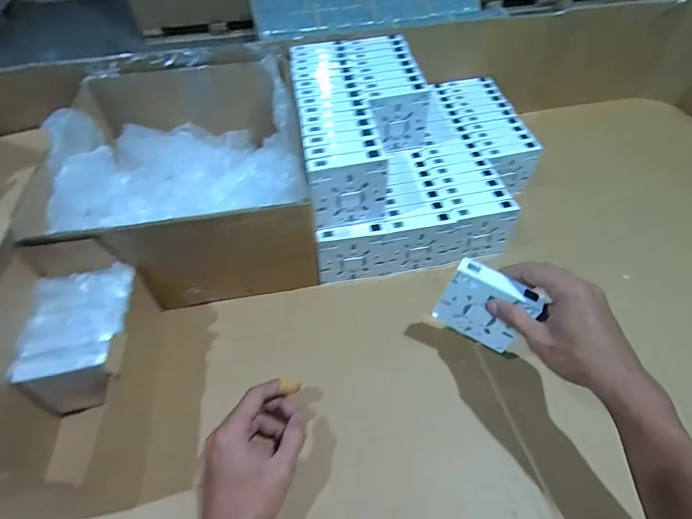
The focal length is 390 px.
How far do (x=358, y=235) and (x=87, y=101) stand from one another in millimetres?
437

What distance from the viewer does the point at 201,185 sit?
0.520m

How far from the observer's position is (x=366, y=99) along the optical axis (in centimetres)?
49.7

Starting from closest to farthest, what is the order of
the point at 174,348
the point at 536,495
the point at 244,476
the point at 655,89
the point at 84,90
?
1. the point at 244,476
2. the point at 536,495
3. the point at 174,348
4. the point at 84,90
5. the point at 655,89

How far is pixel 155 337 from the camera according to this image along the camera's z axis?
47.4 centimetres

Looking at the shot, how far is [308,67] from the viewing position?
557mm

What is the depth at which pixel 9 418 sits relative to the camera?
34.9cm

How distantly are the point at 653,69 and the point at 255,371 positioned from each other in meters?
0.899

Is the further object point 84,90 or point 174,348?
point 84,90

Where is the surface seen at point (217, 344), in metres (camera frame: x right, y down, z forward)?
(-0.156, 0.103, 0.475)

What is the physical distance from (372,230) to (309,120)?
15.2cm

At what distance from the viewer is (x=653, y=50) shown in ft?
2.404

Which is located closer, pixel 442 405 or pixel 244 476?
pixel 244 476

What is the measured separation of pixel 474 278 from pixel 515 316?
0.051 meters

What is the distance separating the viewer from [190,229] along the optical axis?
1.399 ft

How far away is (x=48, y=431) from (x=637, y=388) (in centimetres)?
53.1

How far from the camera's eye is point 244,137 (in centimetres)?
65.7

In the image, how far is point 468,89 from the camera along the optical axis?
2.231ft

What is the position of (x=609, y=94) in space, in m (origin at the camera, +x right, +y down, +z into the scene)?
(0.531, -0.333, 0.790)

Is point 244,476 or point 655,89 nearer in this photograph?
point 244,476

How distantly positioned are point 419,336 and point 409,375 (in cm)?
5.2

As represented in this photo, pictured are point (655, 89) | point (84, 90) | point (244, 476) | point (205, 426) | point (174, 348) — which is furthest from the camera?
point (655, 89)

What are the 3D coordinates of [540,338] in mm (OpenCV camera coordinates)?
(168, 68, 339)
